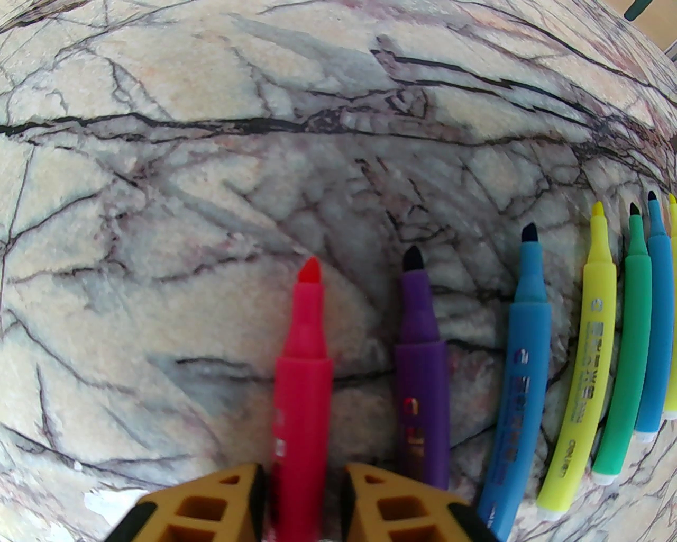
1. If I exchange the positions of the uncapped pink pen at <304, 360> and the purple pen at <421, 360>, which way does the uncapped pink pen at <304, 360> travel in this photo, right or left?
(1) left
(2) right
2
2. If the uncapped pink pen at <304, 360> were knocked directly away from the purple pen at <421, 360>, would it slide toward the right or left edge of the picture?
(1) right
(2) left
2
